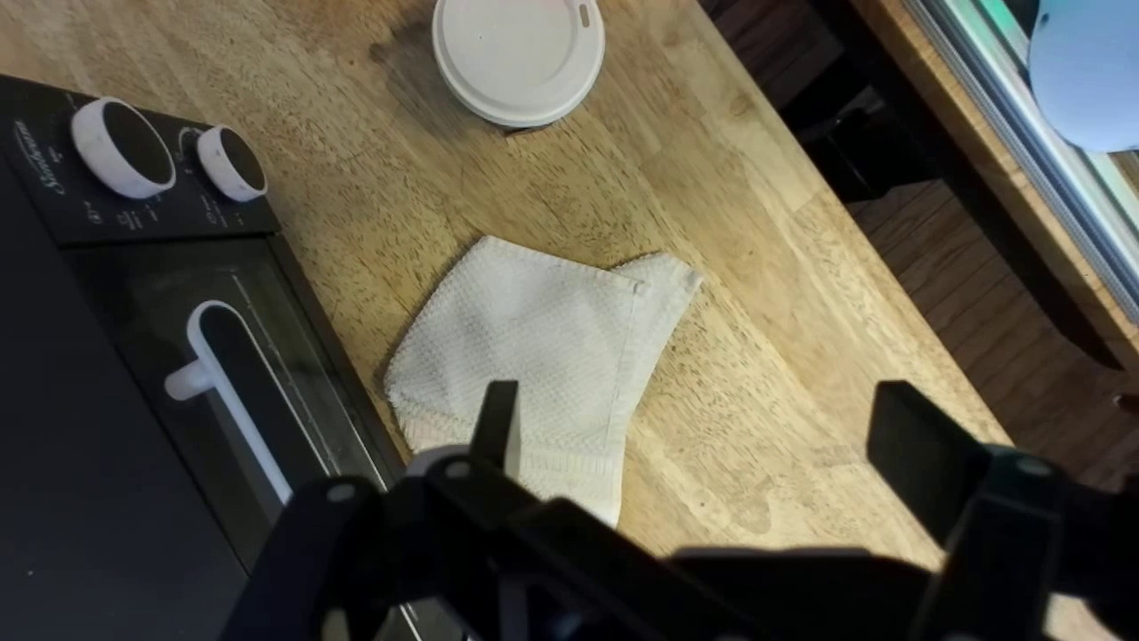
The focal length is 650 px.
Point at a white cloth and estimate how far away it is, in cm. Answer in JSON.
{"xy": [552, 323], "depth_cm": 46.2}
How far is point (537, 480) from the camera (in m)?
0.475
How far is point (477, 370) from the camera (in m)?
0.457
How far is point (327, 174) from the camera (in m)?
0.450
